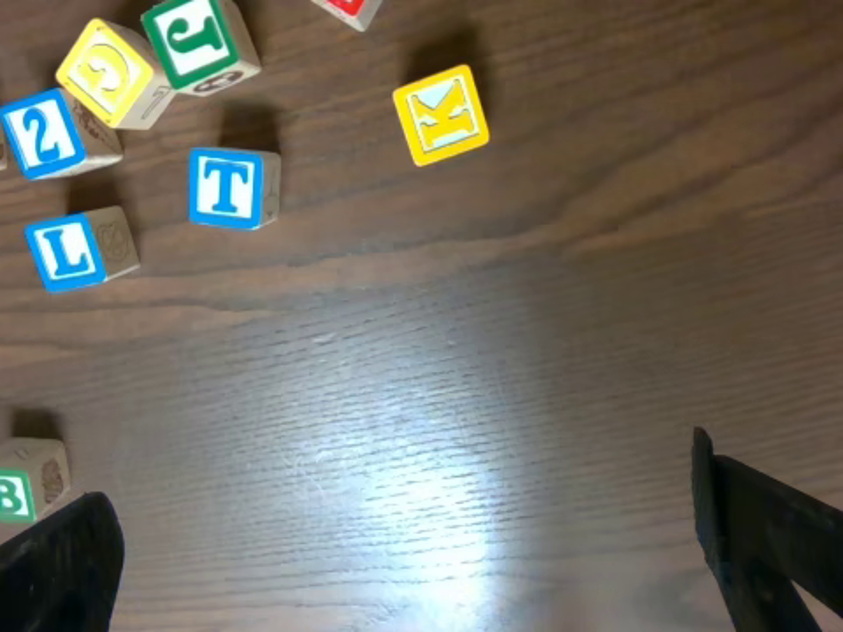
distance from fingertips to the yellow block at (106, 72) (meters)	0.212
